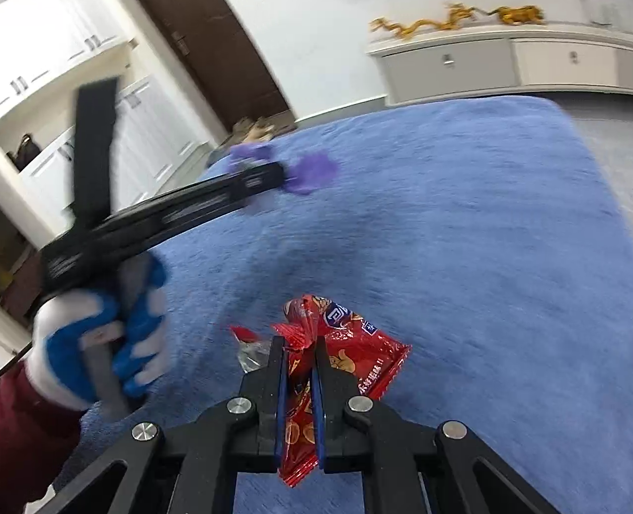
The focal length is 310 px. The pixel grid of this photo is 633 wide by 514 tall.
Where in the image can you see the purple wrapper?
(314,172)

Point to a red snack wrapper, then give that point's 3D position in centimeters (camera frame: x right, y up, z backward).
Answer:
(352, 345), at (1.5, -3.8, -12.6)

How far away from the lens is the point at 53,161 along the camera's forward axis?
1355 mm

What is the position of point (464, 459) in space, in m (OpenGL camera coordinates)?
(0.035, -0.046, -0.053)

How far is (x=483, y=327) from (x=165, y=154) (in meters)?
2.64

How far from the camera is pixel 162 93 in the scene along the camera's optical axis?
2151 mm

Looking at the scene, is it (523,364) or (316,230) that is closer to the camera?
(523,364)

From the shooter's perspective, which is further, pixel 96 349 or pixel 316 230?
pixel 316 230

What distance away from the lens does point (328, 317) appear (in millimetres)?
136

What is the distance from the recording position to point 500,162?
23.8 centimetres

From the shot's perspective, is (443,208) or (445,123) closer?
(443,208)

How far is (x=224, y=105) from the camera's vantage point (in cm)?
239.9

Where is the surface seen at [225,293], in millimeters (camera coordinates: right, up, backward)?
(-84, -34, -271)

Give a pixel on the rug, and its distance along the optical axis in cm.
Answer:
(450, 245), 20.7 cm

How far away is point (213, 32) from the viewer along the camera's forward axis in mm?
1859

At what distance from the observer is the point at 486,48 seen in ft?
3.02

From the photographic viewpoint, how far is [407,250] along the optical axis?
0.723 feet

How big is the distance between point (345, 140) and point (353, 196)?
0.13 metres

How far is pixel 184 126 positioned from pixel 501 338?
9.373ft

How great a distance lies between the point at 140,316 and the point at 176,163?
258.1cm
